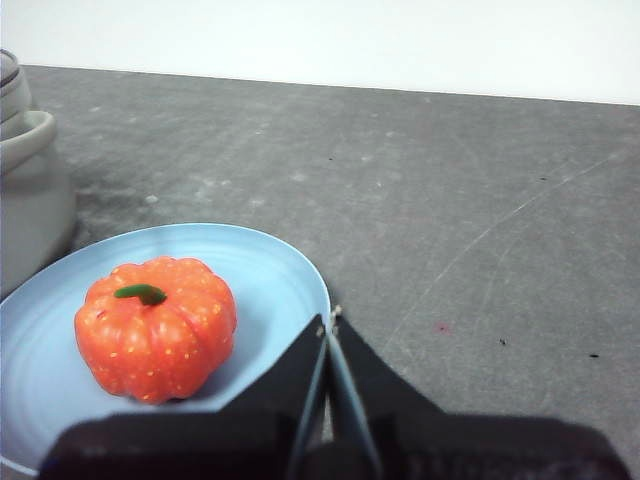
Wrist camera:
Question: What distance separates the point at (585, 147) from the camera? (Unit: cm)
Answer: Estimated at 53.2 centimeters.

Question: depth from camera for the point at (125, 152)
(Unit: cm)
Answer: 52.2 centimeters.

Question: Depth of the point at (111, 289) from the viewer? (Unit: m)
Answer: I'd estimate 0.236 meters.

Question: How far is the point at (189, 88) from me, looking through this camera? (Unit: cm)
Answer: I'd estimate 73.6 centimeters.

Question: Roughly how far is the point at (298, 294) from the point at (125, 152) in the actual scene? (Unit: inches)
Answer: Just about 13.1 inches.

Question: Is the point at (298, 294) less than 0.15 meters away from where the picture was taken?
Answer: No

